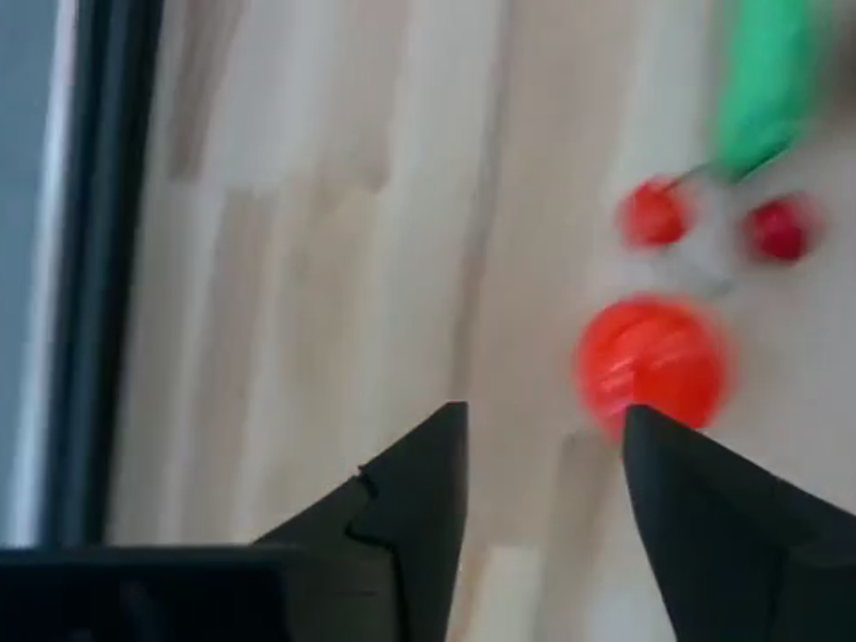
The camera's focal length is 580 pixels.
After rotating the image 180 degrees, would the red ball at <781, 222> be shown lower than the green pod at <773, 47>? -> no
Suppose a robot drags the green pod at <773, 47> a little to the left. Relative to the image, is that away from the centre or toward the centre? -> toward the centre
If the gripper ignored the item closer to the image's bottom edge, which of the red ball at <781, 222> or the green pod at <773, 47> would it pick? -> the green pod
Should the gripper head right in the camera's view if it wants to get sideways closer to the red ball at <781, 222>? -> yes
